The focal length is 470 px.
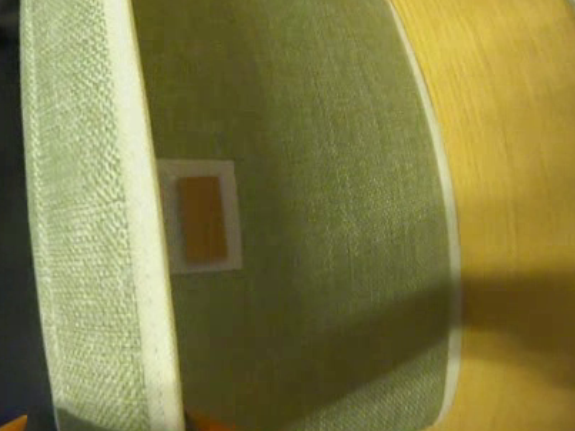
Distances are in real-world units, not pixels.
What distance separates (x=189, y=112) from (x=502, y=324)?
195 millimetres

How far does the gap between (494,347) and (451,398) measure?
1.80 inches

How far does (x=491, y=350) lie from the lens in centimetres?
22.9

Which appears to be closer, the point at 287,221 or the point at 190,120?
the point at 190,120

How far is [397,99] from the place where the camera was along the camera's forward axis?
0.239m

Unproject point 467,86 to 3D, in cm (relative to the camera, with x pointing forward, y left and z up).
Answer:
(23.6, -10.4, 7.7)

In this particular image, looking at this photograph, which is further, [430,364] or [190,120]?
[430,364]

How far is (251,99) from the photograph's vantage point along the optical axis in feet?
0.598

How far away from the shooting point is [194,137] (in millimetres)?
166

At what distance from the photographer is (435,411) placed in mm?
239

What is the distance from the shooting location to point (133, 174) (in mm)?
112

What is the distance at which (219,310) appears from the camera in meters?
0.165

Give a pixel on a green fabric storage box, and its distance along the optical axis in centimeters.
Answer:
(310, 183), 19.5 centimeters

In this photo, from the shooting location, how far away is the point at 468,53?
0.754 feet

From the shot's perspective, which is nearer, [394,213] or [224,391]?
[224,391]

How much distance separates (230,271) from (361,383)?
92mm

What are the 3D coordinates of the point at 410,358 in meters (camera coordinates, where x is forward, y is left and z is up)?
(0.224, -0.067, -0.079)

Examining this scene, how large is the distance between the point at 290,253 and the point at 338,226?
29 mm
